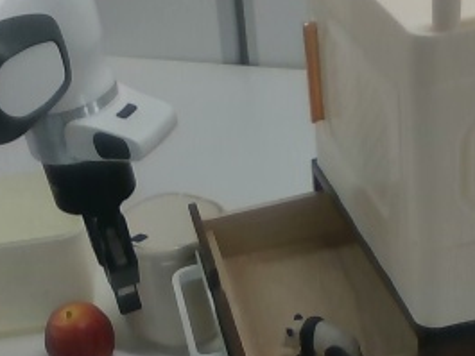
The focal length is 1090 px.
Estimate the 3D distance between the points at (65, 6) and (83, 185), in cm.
15.4
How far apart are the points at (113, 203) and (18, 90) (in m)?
0.167
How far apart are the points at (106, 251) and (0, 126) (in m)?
0.199
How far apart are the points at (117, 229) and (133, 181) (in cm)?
4.6
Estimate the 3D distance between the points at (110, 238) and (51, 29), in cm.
20.2
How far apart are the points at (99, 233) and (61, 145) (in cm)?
9.1
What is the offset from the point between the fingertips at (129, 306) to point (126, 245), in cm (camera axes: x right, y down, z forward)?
0.0, -5.5, -5.0
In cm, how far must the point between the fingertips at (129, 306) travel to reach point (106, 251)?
8.8
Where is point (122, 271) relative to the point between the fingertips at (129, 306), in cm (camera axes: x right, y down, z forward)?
0.0, -3.1, -8.7
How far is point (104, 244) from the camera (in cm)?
95.4
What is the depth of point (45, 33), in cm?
80.6
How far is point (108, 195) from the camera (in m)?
0.931
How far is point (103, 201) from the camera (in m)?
0.930
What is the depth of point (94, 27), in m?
0.861
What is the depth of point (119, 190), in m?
0.935
